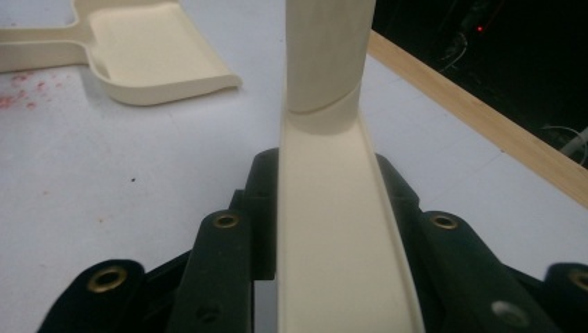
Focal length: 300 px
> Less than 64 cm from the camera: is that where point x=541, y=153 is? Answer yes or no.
yes
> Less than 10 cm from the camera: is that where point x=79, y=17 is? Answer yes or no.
no
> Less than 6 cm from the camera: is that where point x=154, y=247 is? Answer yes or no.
no
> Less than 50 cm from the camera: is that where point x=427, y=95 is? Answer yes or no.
yes
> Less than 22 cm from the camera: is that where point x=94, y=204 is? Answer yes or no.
yes
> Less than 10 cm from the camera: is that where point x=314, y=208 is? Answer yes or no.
yes
